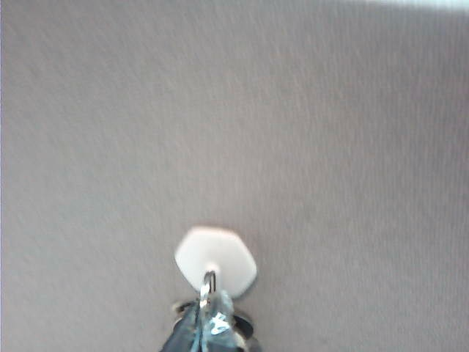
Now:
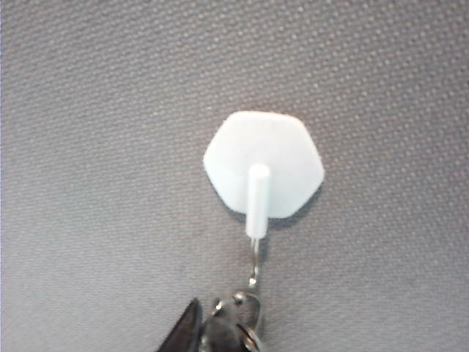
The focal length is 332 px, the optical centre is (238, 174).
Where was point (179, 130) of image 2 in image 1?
[157, 236]
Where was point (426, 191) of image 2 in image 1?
[324, 285]
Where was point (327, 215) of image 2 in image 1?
[263, 295]
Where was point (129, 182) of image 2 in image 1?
[123, 266]
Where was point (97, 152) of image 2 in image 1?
[100, 246]
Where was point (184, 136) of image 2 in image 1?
[161, 240]
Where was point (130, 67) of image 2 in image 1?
[123, 197]
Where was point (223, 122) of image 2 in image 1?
[188, 233]
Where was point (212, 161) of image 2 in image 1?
[181, 258]
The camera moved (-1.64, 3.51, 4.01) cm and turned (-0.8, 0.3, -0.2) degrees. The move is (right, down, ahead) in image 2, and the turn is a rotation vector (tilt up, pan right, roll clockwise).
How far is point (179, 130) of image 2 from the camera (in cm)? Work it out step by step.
Match in image 1: (157, 236)
Lens distortion: small
Without the rotation = (157, 236) rotated by (0.8, -0.3, 0.2) degrees = (155, 231)
Shift in y = 231 - 130 = 101 px
Pixels from centre = 231 - 174 = 57 px
Depth = (focal length * move down - pixels from centre * move ahead) / shift = (332 * 3.51 - 57 * 4.01) / 101 = (1165.32 - 228.57) / 101 = 936.75 / 101 = 9.3 cm
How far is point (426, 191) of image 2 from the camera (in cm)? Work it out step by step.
Match in image 1: (324, 285)
Lens distortion: small
Without the rotation = (324, 285) rotated by (0.8, -0.3, 0.2) degrees = (321, 280)
Shift in x = 321 - 426 = -105 px
Pixels from centre = 321 - 238 = 83 px
Depth = (focal length * move right - pixels from centre * move ahead) / shift = (332 * (-1.64) - 83 * 4.01) / (-105) = (-544.48 - 332.83) / (-105) = -877.31 / (-105) = 8.4 cm
